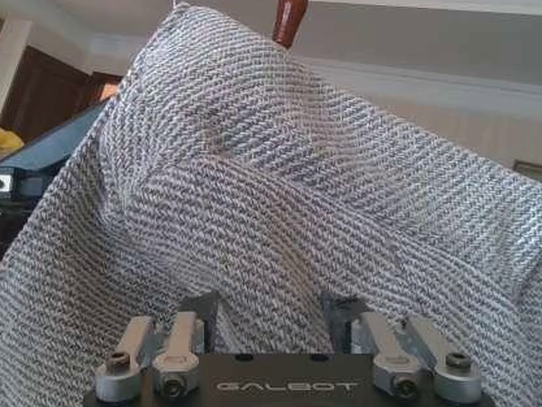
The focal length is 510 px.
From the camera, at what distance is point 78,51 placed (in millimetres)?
5042

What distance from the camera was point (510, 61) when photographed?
316.6cm

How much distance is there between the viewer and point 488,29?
112.66 inches

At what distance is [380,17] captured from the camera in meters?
3.074

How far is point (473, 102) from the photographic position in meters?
3.592

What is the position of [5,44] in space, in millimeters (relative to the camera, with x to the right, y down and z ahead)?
(-2428, -1454, 4478)

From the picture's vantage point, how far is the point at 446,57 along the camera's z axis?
3.372 metres

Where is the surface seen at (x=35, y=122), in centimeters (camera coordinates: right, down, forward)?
(-223.5, -76.6, 469.0)

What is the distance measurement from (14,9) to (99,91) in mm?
1041

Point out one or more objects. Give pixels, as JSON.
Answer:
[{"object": "jacket", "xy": [329, 239]}]

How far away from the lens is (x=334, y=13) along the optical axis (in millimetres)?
3201

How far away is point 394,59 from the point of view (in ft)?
11.928
